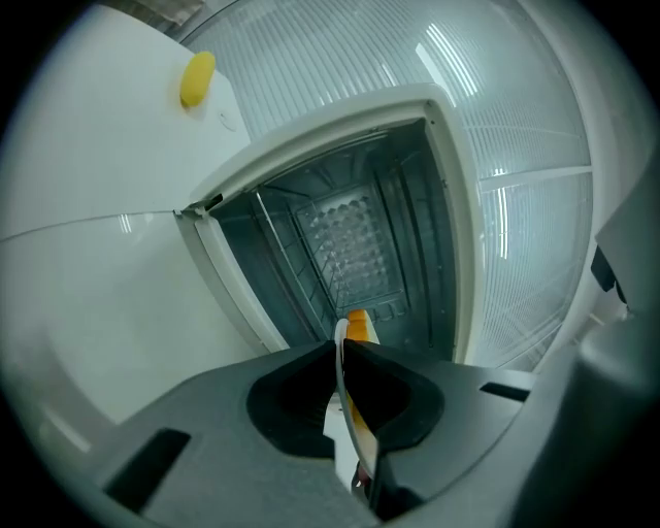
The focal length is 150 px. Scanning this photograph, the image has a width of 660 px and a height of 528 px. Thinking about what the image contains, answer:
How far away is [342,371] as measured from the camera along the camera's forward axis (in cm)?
9.5

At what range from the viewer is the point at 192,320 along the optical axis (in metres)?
0.095

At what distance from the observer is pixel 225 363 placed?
10.7cm

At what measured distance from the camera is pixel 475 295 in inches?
4.23
